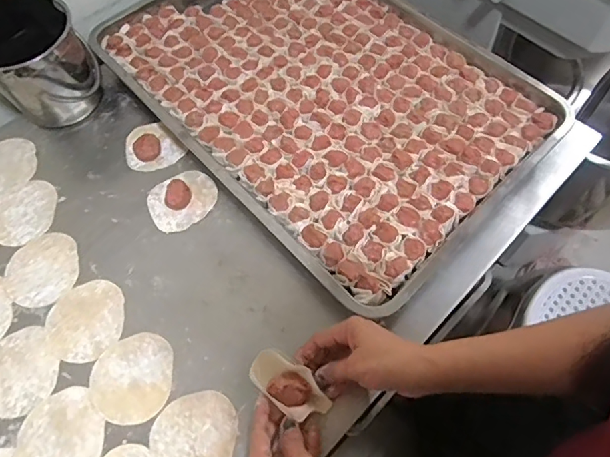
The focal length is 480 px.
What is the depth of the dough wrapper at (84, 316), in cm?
52.4
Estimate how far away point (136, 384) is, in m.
0.490
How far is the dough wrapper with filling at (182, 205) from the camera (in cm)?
59.8
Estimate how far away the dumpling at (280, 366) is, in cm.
46.5
